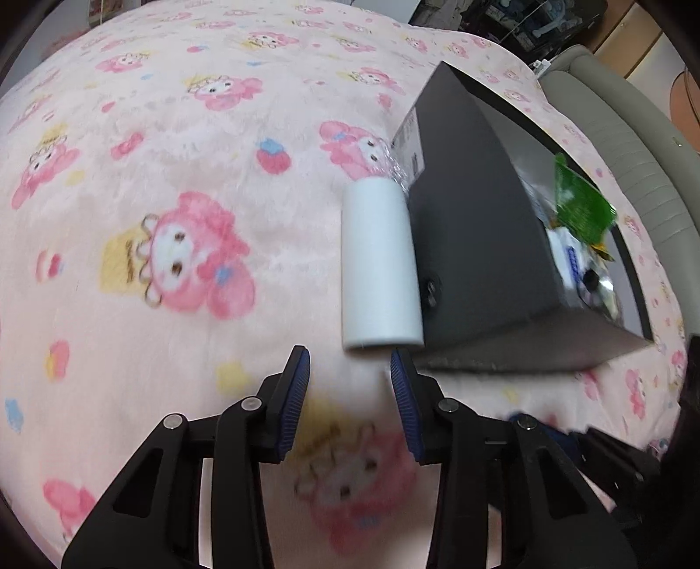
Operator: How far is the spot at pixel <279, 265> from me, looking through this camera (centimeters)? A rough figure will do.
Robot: The camera is 15 cm from the spot at pixel <279, 265>.
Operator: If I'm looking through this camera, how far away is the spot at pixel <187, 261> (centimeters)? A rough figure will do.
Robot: That's 13 cm.
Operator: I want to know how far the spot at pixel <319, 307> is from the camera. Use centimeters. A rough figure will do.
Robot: Maybe 15 cm.
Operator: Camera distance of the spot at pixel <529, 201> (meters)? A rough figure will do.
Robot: 0.08 m, roughly.
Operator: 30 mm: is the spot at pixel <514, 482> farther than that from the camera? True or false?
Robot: True.
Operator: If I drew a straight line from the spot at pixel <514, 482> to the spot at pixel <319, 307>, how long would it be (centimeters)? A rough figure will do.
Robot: Just about 12 cm.
